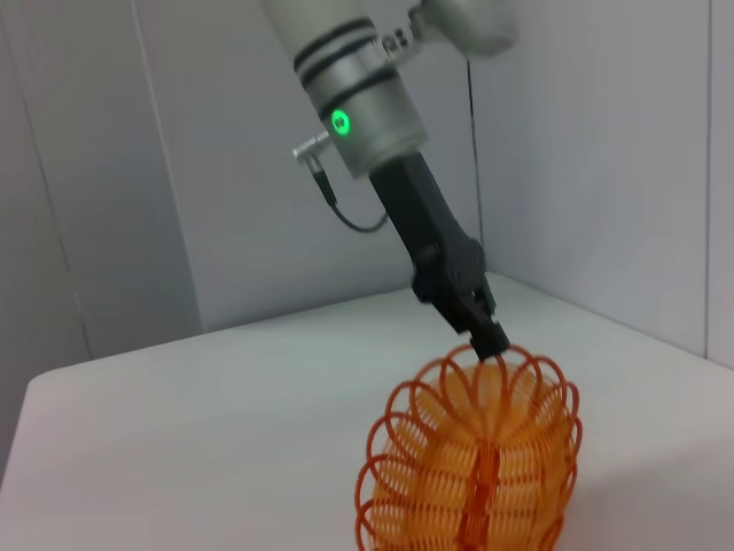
[INFO] the point at [146, 208] range from camera (centimetres): 101.3
[INFO] the point at [147, 302] z distance from camera (centimetres): 104.2
[INFO] distance from camera to the point at [479, 168] (centimetres): 92.7
[INFO] farther from camera (the point at [68, 66] vs the point at [55, 534]): point at [68, 66]
[INFO] farther item, the point at [193, 157] vs the point at [48, 186]: point at [48, 186]
[INFO] true distance the point at [147, 302] to the point at [55, 534] (centimetres): 58.5
[INFO] estimated 3D distance, the point at [146, 208] to the point at [193, 157] (centimetres): 21.3
